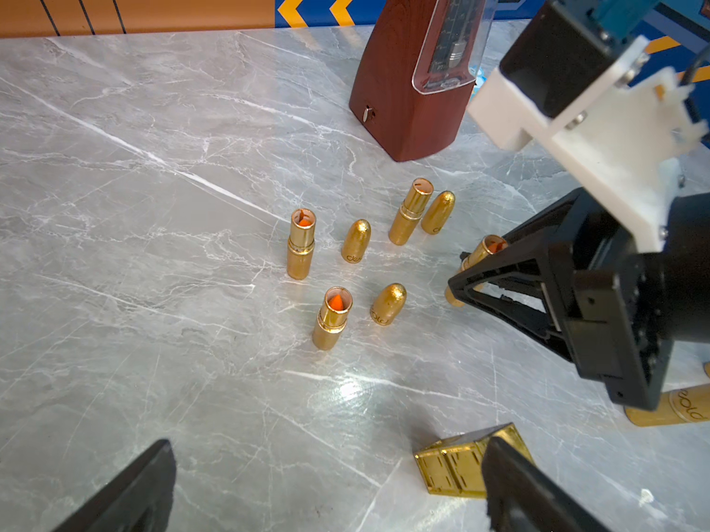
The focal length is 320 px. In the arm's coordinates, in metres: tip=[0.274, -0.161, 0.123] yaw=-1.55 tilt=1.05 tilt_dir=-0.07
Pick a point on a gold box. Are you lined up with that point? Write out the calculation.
Gold box: at (449, 462)
Where the gripper would land, going straight down: (300, 472)
Error right in the picture: about 0.073 m
Error up in the picture: about 0.003 m
Picture right, in the arm's axes = (cos(yaw), sin(yaw)) = (cos(-1.55), sin(-1.55)) = (0.021, -1.000)
Picture up, in the arm's axes = (-sin(yaw), cos(yaw)) = (1.000, 0.021)
Move = error right * picture right + error up * picture up = 0.073 * (0.021, -1.000) + 0.003 * (1.000, 0.021) = (0.005, -0.073) m
Target = tip + move = (0.274, -0.161) + (0.005, -0.073) = (0.279, -0.234) m
Length of the move = sqrt(0.005^2 + (-0.073)^2) = 0.073 m
Lined up (within 0.02 m)? 0.073 >= 0.02, so no
